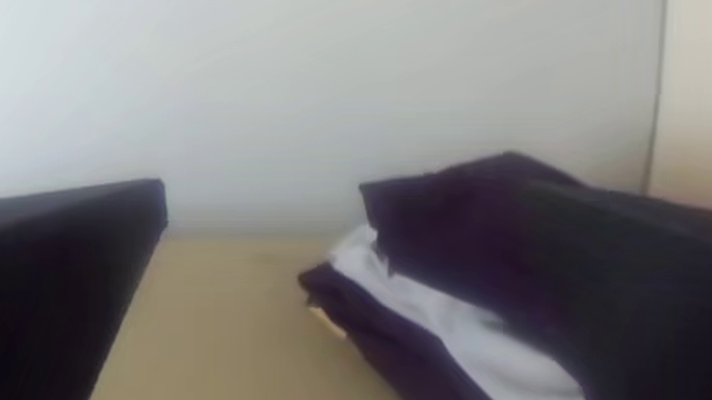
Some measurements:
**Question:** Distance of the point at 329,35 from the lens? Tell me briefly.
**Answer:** From the lens, the point at 329,35 is about 707 mm away.

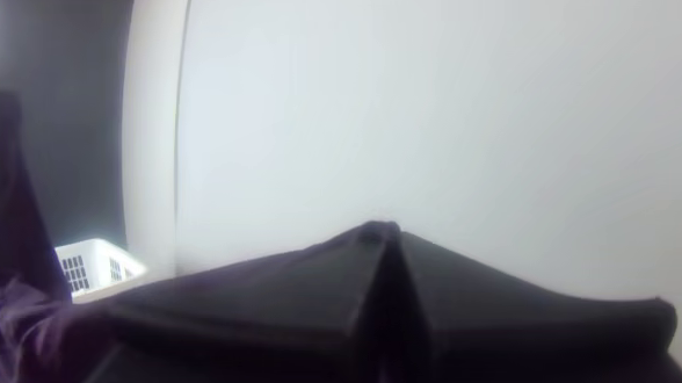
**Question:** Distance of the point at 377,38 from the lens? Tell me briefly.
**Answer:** From the lens, the point at 377,38 is about 839 mm away.

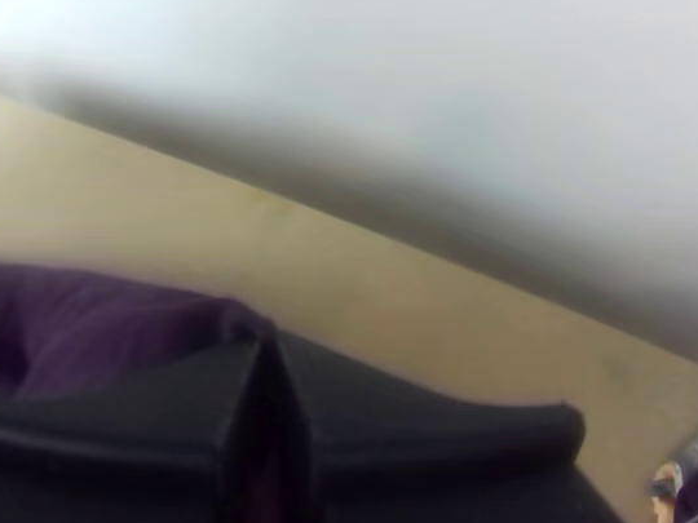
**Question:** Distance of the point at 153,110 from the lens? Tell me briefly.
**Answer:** From the lens, the point at 153,110 is about 592 mm away.

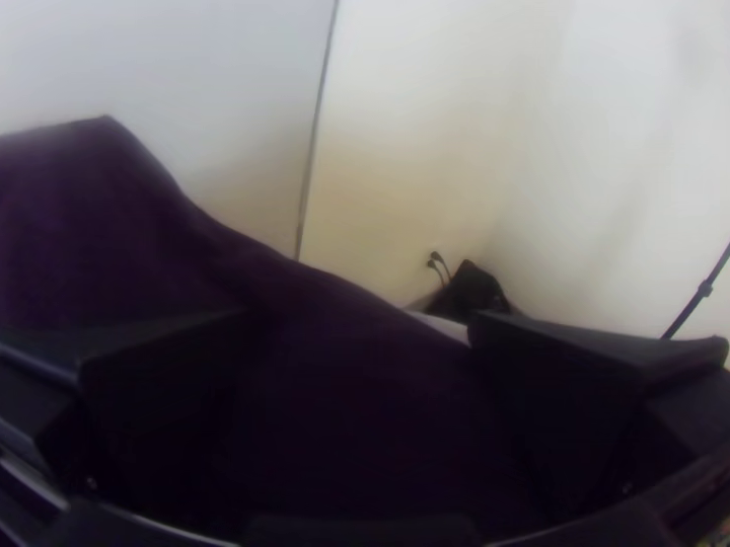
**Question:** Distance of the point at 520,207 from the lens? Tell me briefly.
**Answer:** From the lens, the point at 520,207 is about 1128 mm away.

